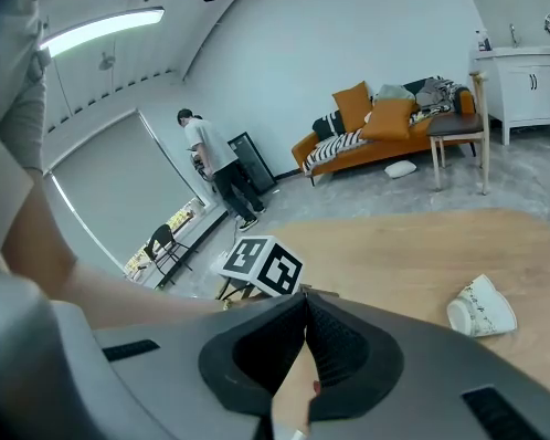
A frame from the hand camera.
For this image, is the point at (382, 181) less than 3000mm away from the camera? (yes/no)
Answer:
Yes
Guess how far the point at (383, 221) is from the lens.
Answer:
~37.6cm
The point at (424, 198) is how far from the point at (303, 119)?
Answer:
~178.8cm
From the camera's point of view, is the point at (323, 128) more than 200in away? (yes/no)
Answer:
No
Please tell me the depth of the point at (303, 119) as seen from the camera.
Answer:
~197.6cm
